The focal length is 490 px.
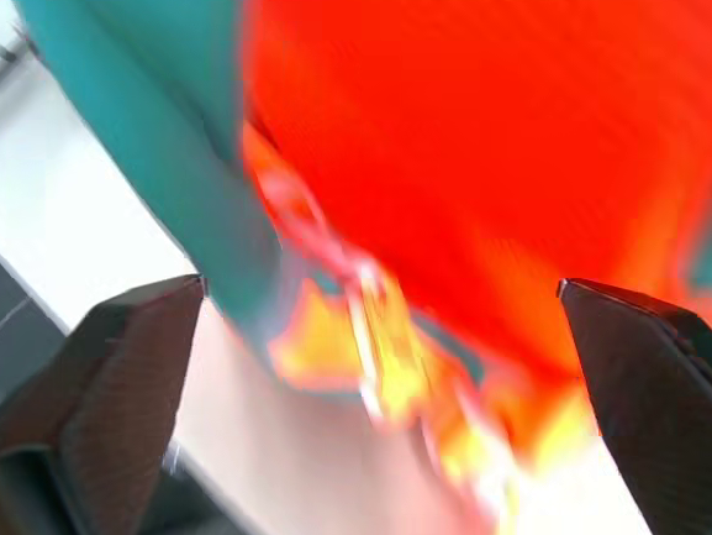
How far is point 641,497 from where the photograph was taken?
76mm

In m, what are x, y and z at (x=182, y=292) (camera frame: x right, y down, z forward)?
(-0.033, 0.005, 0.094)

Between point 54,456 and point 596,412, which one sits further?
point 596,412

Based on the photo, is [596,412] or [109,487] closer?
[109,487]

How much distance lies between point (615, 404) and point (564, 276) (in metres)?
0.040

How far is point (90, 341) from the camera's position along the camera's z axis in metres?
0.068

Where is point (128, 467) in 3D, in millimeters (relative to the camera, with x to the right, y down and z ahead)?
(-33, 29, 70)

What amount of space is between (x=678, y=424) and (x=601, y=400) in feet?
0.076

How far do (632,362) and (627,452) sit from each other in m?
0.015

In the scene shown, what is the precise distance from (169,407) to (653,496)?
0.080 m

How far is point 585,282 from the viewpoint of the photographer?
10.0cm

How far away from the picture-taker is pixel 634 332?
77mm

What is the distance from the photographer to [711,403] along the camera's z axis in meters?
0.061

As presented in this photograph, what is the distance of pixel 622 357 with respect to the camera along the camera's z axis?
8.2cm

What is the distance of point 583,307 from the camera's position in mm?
96

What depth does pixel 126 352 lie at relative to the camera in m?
0.069

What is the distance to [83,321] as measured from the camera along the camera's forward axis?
0.075 metres

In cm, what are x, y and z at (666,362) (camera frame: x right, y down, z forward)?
(4.4, 1.4, 6.9)
